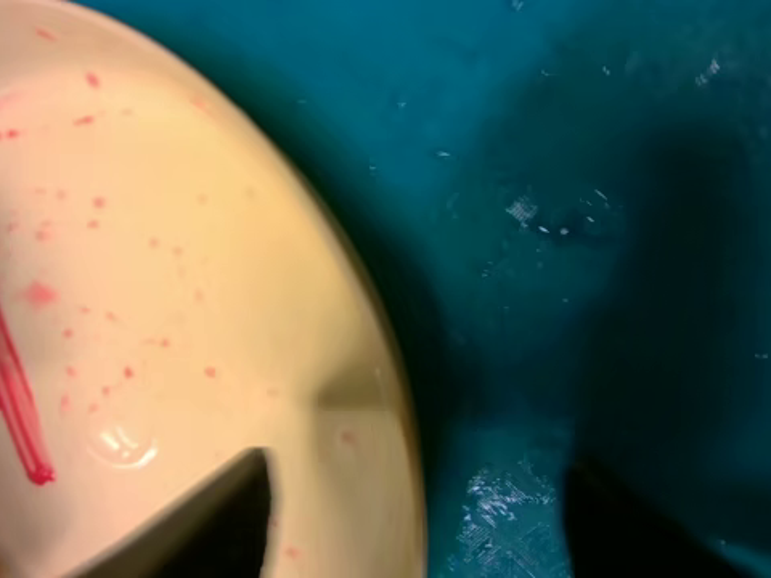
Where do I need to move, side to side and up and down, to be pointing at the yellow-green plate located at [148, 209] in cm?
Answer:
left by 5.7 centimetres; up by 4.0 centimetres
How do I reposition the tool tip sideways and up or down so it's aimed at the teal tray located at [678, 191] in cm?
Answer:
right by 4.1 centimetres; up by 5.1 centimetres
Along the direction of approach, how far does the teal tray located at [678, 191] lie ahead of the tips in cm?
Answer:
0.7 centimetres
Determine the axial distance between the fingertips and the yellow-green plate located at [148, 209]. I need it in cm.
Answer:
3.5 centimetres
